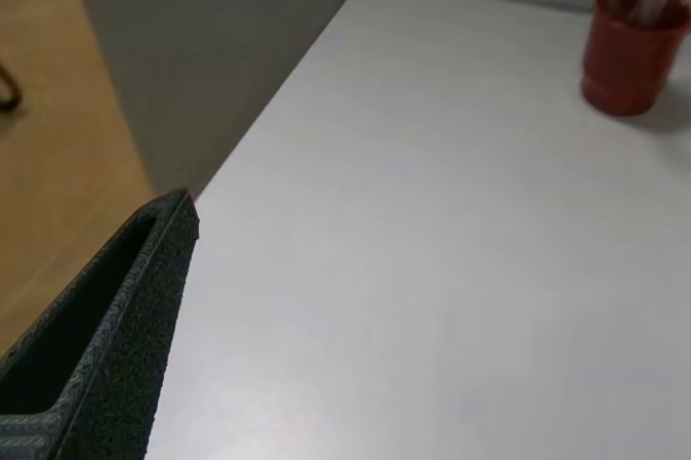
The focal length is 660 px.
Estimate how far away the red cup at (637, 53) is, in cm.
54.1
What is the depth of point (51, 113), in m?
1.873
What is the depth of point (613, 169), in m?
0.545
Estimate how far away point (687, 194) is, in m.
0.527
